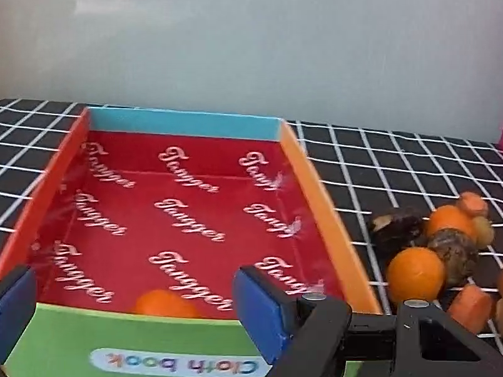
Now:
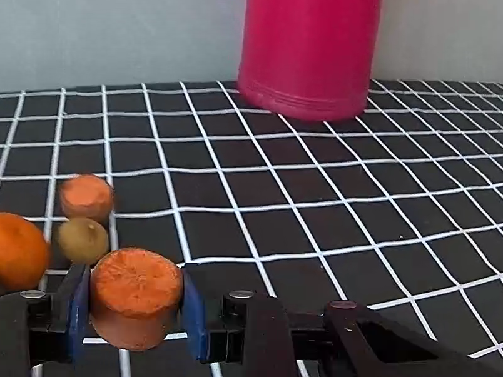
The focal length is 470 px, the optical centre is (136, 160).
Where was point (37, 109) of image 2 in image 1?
[376, 145]
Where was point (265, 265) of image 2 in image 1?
out of view
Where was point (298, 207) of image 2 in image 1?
out of view
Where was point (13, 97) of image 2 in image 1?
[351, 133]
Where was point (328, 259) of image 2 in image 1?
out of view
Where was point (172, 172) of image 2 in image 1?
[492, 201]
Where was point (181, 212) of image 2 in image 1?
out of view
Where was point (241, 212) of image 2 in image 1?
out of view
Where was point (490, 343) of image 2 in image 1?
out of view
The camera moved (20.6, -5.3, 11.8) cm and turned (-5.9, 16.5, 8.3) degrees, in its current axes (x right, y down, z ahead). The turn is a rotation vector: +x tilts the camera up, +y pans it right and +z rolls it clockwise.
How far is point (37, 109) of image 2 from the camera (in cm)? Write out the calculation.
Same point in image 1: (376, 145)
Lens distortion: too large to triangulate
Depth ~ 41.5 cm
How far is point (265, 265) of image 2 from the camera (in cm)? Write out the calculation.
Same point in image 1: out of view, so can't triangulate
Depth ~ 24.6 cm
